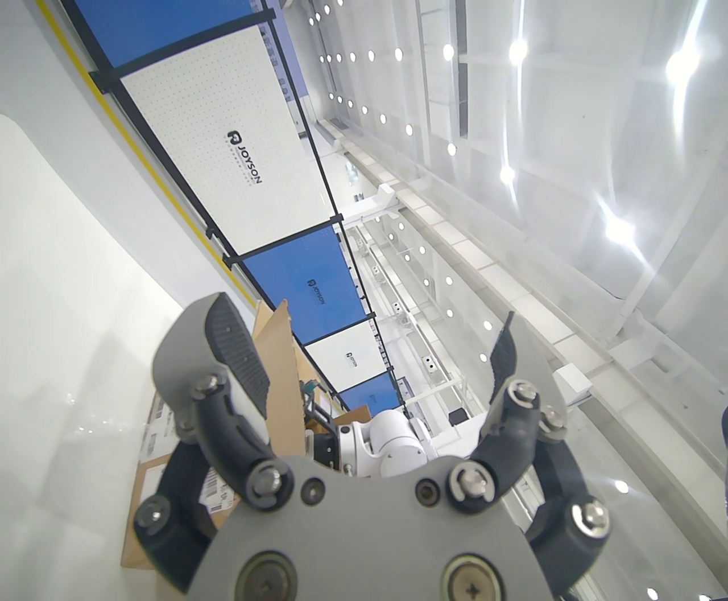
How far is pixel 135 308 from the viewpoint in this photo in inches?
17.31

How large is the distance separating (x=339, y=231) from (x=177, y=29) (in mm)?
1788

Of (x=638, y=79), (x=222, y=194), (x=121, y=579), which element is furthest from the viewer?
(x=638, y=79)

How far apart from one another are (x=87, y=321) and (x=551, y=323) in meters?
9.456

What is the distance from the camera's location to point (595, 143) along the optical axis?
5900 mm

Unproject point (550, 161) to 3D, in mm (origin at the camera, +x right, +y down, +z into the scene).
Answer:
(4785, -3718, 7086)

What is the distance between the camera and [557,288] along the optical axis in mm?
8179

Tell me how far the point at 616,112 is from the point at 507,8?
12.485 feet

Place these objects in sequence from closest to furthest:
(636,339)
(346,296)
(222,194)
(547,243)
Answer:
(222,194), (346,296), (636,339), (547,243)

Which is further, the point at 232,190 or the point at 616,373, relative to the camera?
the point at 616,373

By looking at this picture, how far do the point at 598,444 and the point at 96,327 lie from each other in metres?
10.259

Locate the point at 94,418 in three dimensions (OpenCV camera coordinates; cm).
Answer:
(-33.5, 14.2, 30.4)

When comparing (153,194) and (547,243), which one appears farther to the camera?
(547,243)

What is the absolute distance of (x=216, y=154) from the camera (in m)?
1.983

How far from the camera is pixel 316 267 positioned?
113.47 inches

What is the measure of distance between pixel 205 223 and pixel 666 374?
10218 mm

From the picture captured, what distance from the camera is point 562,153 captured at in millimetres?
6743

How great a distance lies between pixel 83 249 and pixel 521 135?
31.419 ft

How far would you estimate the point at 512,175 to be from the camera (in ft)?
26.925

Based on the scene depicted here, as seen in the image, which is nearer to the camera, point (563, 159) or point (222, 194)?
point (222, 194)

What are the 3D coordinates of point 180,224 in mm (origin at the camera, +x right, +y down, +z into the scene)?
(-1427, -561, 1957)

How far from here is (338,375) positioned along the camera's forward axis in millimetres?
4208

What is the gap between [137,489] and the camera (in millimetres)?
308
